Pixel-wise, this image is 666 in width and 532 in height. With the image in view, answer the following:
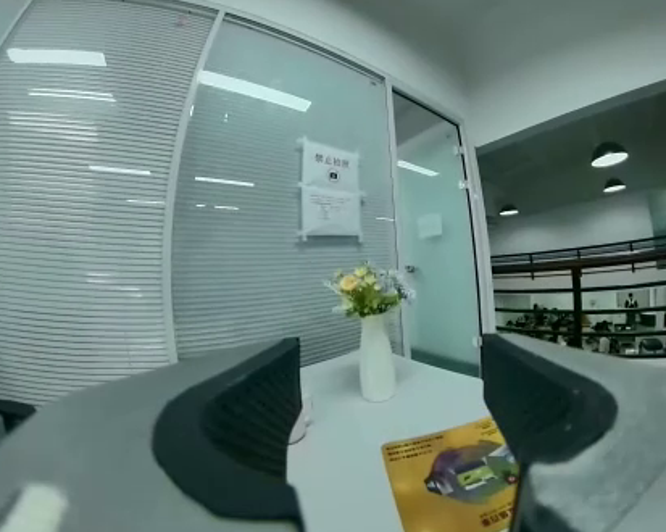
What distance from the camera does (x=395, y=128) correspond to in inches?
56.89

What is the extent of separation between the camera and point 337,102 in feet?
3.718

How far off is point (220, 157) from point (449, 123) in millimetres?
1809

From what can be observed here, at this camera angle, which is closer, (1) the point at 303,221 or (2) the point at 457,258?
(1) the point at 303,221

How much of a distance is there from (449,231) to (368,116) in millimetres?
1223

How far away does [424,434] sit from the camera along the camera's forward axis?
0.440m

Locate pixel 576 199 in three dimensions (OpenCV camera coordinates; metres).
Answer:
(4.972, -1.200, 3.321)

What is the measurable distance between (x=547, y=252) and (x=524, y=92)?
13.973ft

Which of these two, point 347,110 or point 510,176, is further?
point 510,176

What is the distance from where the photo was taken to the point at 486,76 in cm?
152.1

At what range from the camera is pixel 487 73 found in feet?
4.904

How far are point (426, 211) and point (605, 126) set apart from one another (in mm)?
3321

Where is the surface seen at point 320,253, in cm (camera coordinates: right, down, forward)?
(-5.9, -5.3, 111.2)

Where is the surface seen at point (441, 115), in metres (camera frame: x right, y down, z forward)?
(0.835, -1.211, 1.578)

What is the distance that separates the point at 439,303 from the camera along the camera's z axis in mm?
2095

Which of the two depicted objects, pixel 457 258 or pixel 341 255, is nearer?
pixel 341 255

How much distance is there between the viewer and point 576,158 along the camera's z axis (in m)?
2.726

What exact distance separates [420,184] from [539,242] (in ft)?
14.091

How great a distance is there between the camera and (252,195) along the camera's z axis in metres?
0.970

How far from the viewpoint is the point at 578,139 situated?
223.1cm

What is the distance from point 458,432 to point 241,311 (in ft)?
2.678
